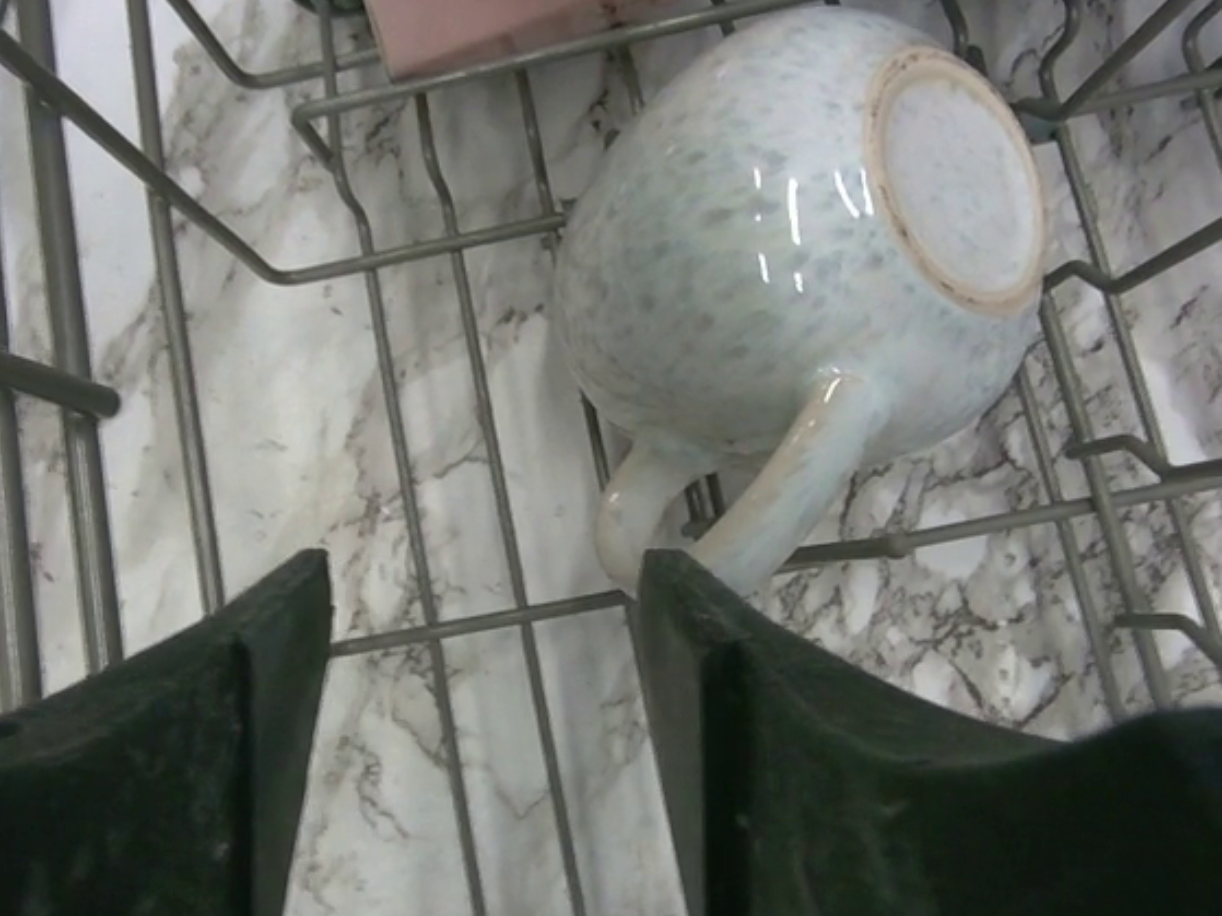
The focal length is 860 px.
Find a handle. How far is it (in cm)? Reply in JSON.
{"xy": [816, 460], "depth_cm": 15.2}
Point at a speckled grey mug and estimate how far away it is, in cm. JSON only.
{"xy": [801, 263], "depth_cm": 14.7}
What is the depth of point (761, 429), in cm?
16.4
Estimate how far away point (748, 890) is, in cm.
8.4
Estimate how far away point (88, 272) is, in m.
0.30
